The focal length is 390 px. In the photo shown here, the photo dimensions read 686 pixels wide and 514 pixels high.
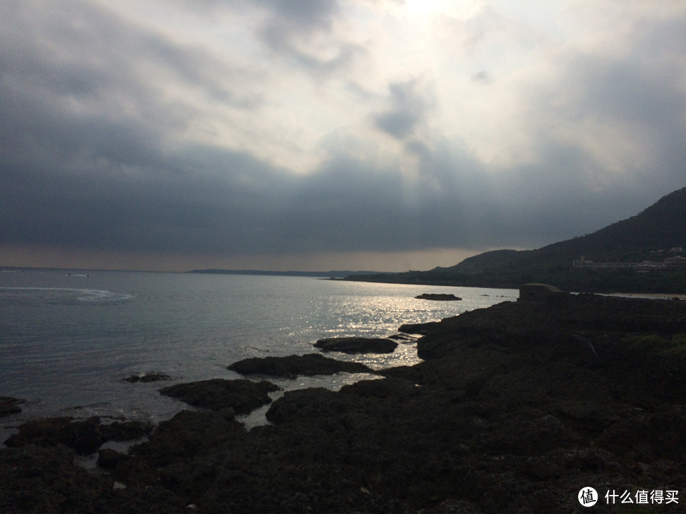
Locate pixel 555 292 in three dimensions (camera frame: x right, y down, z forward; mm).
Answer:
(25430, 4219, 46188)

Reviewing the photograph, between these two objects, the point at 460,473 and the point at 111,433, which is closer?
the point at 460,473

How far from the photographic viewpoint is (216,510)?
8.76 metres

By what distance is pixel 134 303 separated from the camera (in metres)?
72.4

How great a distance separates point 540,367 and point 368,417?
33.8ft

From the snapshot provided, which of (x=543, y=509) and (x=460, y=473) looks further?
(x=460, y=473)

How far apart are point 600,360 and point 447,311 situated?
56369 mm

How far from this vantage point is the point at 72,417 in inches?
630

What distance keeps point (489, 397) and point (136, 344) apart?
97.9 ft

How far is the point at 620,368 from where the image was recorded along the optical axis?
1894cm

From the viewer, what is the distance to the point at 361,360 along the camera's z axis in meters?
30.0

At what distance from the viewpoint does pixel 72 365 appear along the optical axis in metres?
25.6

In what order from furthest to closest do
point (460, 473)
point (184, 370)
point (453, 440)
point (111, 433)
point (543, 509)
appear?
point (184, 370) → point (111, 433) → point (453, 440) → point (460, 473) → point (543, 509)

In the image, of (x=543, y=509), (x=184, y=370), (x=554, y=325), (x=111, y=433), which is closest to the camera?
(x=543, y=509)

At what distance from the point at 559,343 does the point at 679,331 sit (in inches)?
326

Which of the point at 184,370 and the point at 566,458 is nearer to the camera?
the point at 566,458

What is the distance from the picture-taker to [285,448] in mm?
11789

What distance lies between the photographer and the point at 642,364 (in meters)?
18.2

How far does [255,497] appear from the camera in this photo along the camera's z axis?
29.9 ft

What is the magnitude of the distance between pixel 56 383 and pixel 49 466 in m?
13.7

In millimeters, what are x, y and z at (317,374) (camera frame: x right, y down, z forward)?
(-1662, 7573, 24938)

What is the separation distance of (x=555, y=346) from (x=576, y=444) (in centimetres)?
1436

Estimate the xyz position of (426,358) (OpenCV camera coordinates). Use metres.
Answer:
(6.52, 7.96, 30.12)
